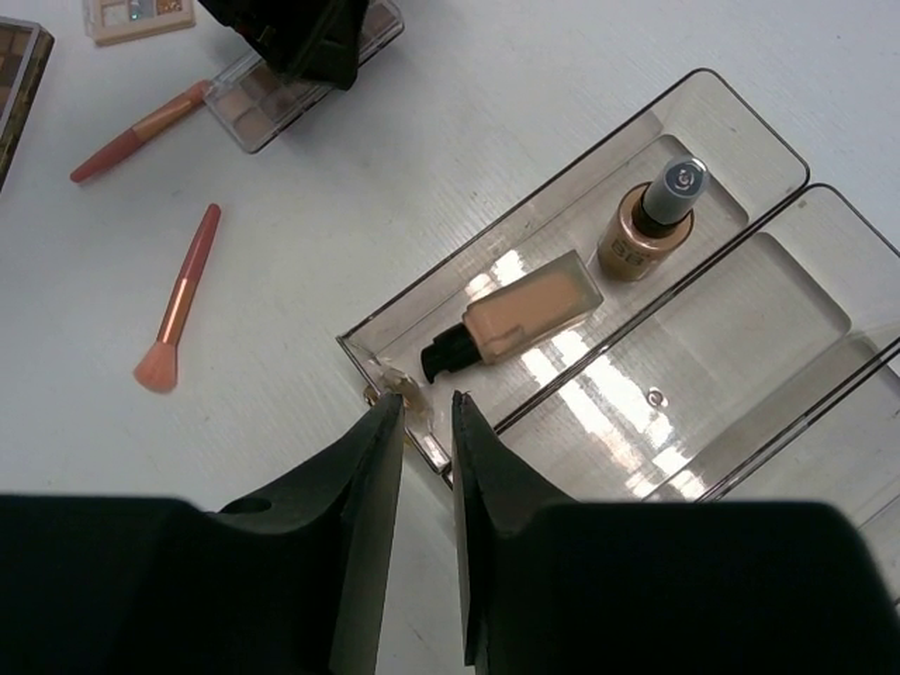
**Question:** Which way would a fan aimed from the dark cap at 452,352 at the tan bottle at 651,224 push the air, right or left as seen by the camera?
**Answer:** right

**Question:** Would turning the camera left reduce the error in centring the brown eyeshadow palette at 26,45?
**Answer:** yes

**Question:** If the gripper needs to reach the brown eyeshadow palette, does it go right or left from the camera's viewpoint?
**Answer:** left

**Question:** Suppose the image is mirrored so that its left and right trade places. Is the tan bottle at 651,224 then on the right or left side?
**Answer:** left

